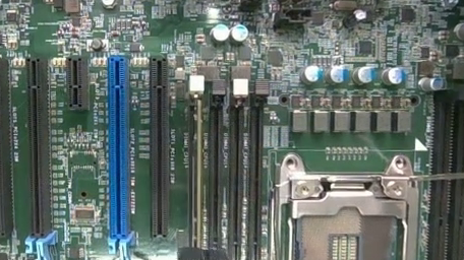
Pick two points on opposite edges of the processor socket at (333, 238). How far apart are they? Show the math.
True size: about 7.6 cm
Opposite edges: (273, 237), (417, 240)
Size in pixels = sqrt((417 - 273)^2 + (240 - 237)^2) = 144 px
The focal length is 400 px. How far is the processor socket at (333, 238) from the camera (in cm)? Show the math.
Distance = focal length * true size / size in pixels = 400 * 7.6 / 144 = 21.1 cm
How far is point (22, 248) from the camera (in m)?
0.211
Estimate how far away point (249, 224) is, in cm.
20.7
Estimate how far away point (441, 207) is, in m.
0.205
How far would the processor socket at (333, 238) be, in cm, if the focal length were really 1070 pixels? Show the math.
Distance = focal length * true size / size in pixels = 1070 * 7.6 / 144 = 56.5 cm
